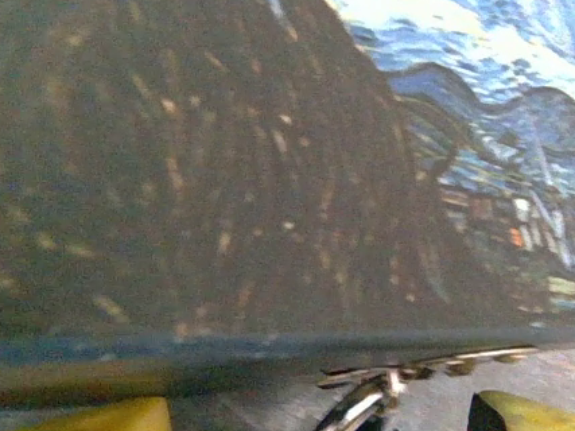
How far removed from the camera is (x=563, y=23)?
0.372 ft

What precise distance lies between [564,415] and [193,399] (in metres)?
0.072

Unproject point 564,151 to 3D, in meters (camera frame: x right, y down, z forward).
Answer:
(0.048, -0.011, 0.090)

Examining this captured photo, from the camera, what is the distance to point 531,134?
85 millimetres

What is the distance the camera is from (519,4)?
10.2 centimetres

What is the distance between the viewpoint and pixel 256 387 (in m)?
0.122

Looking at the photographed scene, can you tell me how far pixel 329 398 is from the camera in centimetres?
13.4

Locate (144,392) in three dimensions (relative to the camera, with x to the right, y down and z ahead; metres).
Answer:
(-0.022, 0.027, 0.081)

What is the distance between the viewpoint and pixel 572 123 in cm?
9.7

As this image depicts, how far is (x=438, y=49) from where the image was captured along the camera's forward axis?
0.077 m

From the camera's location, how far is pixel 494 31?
91mm

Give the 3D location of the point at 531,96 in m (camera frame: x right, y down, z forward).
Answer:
(0.042, -0.020, 0.090)

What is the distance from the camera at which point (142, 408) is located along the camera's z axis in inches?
3.44
